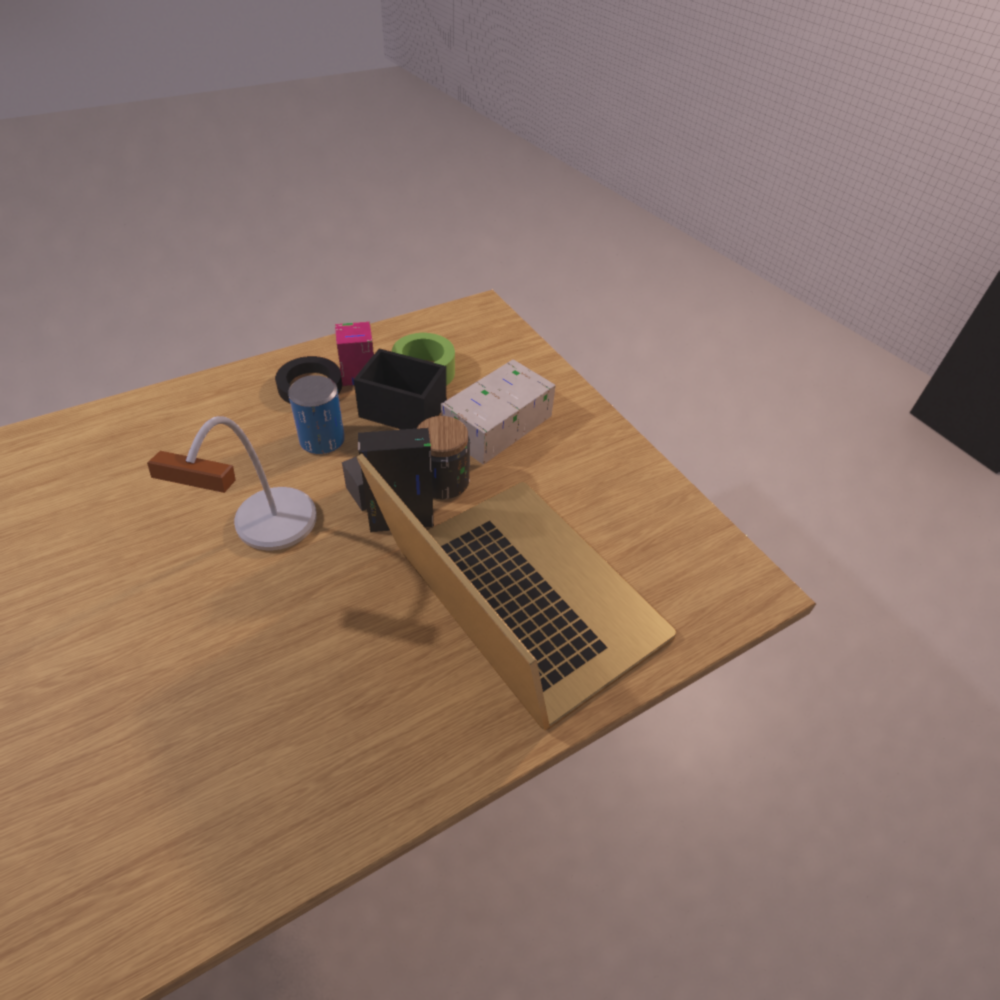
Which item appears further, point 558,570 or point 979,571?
point 979,571

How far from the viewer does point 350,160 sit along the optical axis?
4016mm

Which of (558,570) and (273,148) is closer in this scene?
(558,570)

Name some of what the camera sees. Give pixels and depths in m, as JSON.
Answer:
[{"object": "box", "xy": [501, 408], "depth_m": 1.136}]

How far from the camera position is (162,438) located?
1153 millimetres

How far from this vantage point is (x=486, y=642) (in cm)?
82.5

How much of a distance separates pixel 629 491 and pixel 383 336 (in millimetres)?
586

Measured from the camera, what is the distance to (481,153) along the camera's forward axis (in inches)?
163.99

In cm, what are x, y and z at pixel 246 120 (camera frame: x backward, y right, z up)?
(-432.9, -156.4, 234.1)

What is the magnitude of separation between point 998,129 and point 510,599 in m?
2.579

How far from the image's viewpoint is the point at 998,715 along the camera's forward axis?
188.8 centimetres

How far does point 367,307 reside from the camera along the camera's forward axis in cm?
303.6

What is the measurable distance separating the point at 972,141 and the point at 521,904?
2808 millimetres

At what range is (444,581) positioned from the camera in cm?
82.6

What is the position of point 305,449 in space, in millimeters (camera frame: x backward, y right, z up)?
(-1141, -316, 82)

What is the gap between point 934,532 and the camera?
2318 millimetres

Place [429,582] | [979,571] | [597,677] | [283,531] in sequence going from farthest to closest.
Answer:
[979,571] → [283,531] → [429,582] → [597,677]

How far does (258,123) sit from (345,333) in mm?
3888
